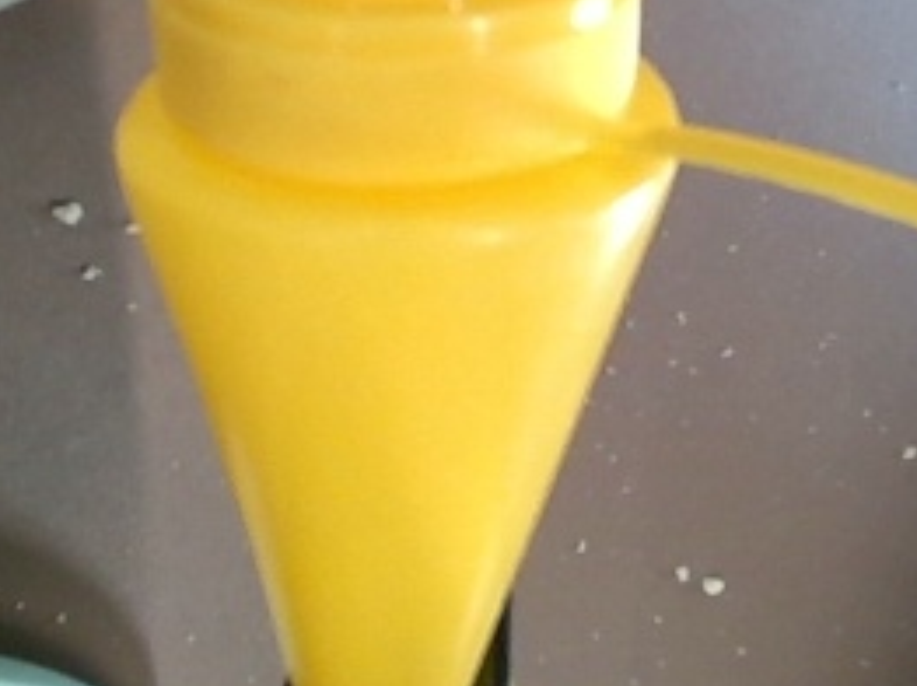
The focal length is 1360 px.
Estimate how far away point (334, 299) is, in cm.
9.8
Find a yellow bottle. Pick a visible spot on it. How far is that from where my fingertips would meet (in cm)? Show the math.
Where the fingertips would meet: at (420, 663), depth ≈ 16.4 cm
Yellow bottle: at (397, 225), depth ≈ 9.6 cm
Forward = object depth − fingertip depth = 9.6 − 16.4 = -6.8 cm
Right of the fingertips ≈ 0.3 cm
Down from the fingertips ≈ -5.6 cm
Total distance = √(forward² + right² + down²) = √((-6.8)² + 0.3² + (-5.6)²) = 8.8 cm
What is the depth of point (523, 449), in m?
0.11
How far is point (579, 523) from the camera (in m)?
0.37
